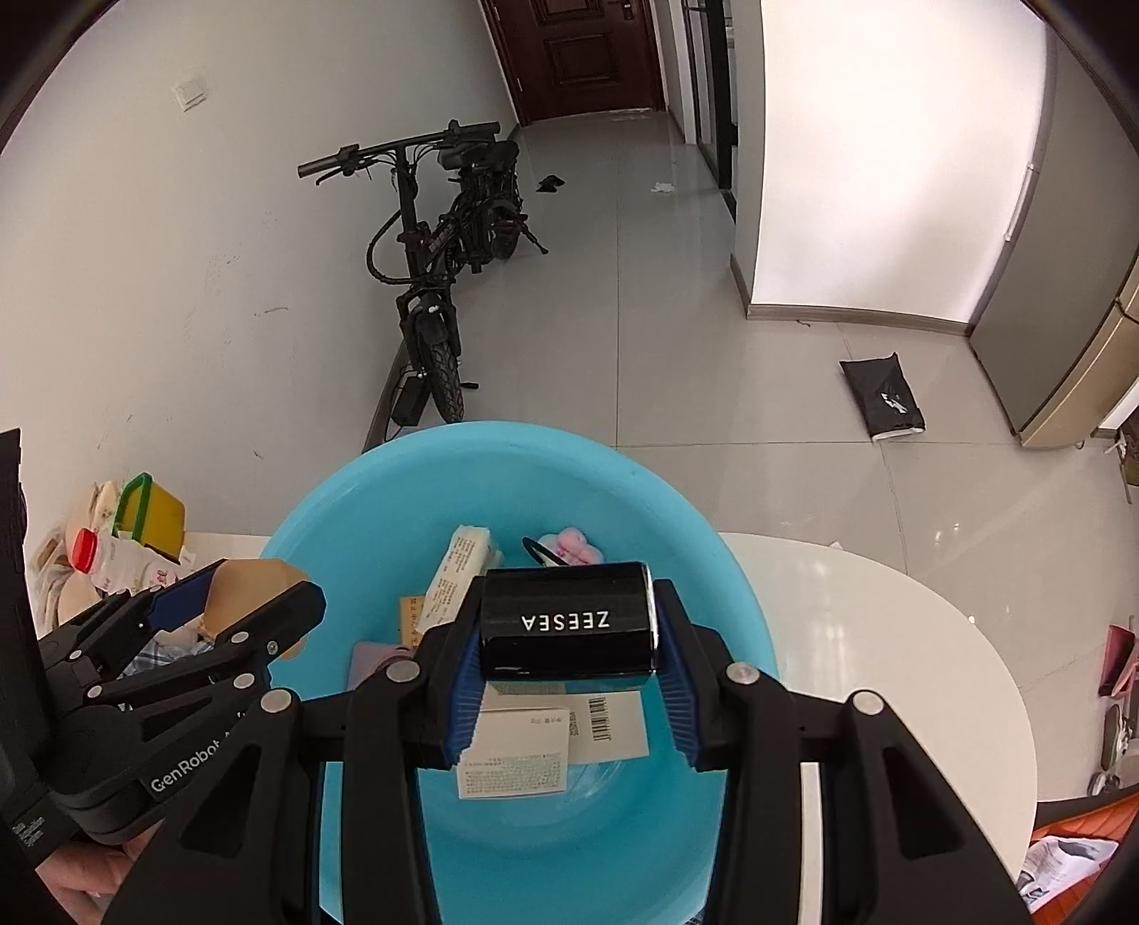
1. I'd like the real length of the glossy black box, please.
4.0 centimeters
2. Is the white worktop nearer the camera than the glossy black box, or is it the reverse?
The glossy black box
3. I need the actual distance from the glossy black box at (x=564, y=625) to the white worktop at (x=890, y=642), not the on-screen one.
28.4 centimeters
